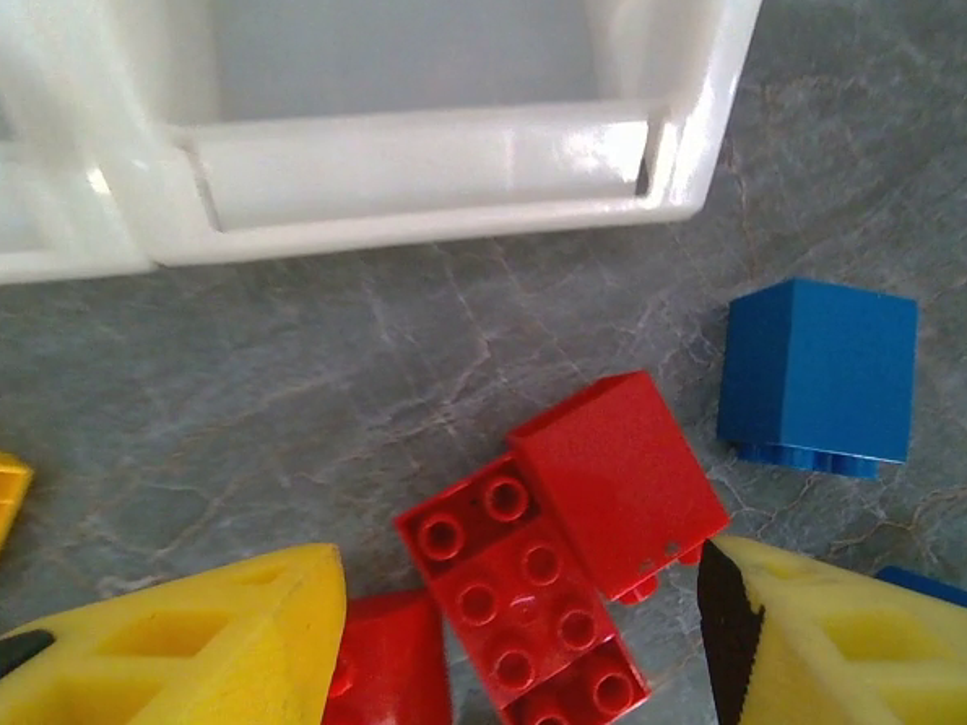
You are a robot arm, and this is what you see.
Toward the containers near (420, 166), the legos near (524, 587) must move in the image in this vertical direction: up.
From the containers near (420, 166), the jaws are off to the right as seen in the photo.
